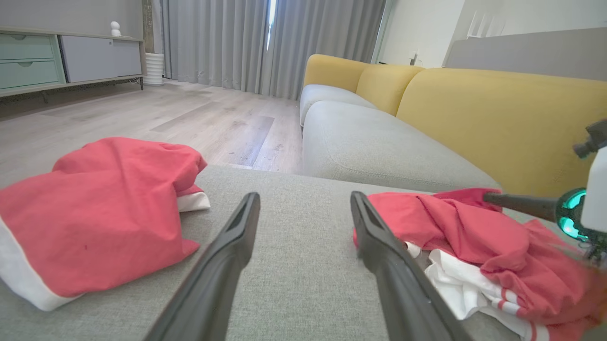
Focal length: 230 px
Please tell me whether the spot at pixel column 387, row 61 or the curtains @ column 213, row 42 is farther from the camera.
the curtains @ column 213, row 42

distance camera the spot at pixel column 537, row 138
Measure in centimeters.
around 63.6 cm

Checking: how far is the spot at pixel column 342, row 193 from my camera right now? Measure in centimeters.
around 37.1 cm

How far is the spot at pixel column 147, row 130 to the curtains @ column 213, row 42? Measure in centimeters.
around 231.9 cm

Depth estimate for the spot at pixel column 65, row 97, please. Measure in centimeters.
around 176.8 cm

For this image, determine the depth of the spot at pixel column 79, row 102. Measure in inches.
around 67.8 in

